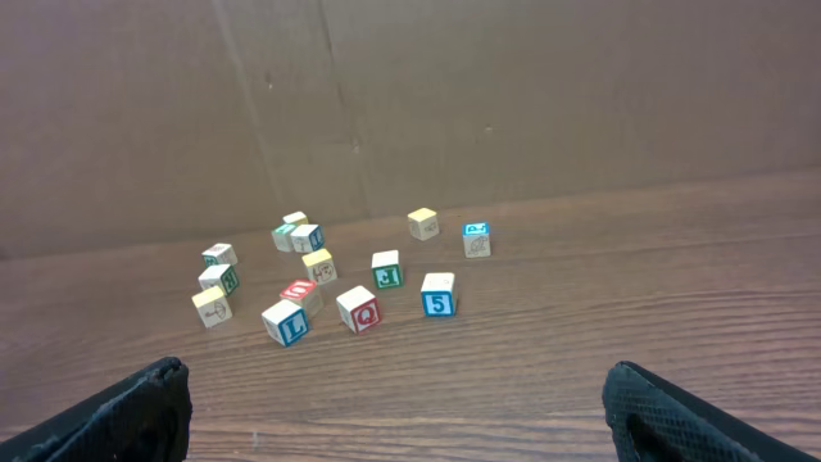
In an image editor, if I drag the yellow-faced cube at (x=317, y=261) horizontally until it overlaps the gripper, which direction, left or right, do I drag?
right
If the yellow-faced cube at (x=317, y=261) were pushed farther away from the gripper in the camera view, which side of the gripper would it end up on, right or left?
left
